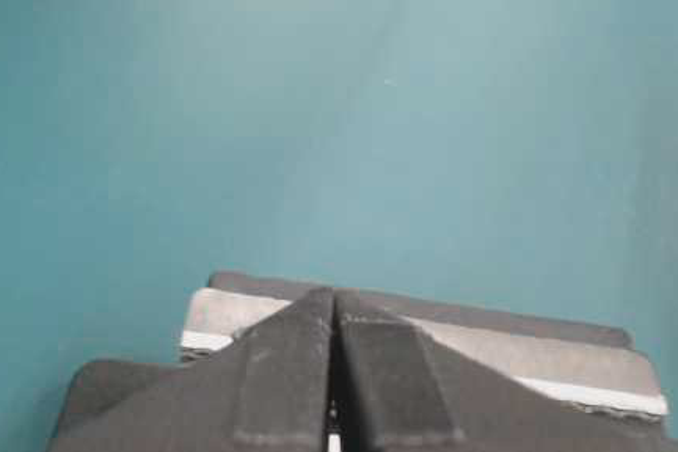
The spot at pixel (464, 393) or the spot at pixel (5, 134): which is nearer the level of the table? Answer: spot at pixel (5, 134)
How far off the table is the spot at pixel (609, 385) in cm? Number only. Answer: 5.7
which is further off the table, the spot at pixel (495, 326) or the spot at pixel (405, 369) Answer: spot at pixel (405, 369)
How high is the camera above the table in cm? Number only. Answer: 22.4
